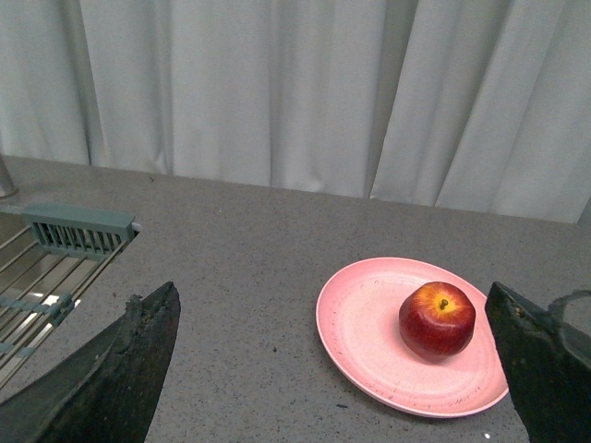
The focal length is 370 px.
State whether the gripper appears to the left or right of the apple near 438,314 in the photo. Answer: left
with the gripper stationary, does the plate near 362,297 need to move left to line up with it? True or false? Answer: true
